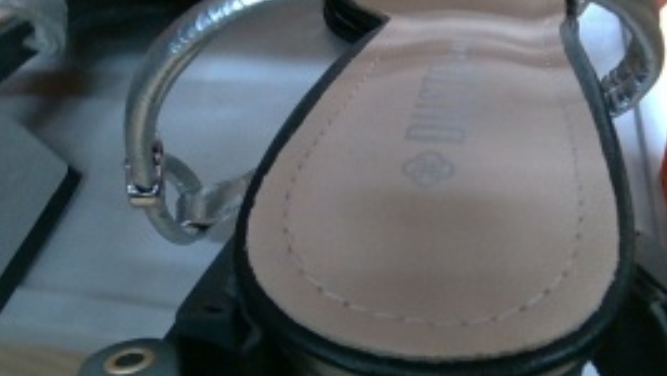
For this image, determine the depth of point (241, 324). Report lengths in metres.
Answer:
Along the camera's viewing axis, point (241, 324) is 0.065 m out.
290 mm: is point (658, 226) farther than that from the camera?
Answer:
No.
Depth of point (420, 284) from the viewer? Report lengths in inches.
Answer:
Point (420, 284) has a depth from the camera of 2.4 in.
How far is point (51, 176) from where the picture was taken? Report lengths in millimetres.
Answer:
Point (51, 176) has a depth from the camera of 153 mm.
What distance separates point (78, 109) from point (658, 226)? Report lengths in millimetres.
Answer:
Straight-line distance, point (78, 109) to point (658, 226): 178 mm.
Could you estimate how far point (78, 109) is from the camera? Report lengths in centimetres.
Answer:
The estimated depth of point (78, 109) from the camera is 18.8 cm.
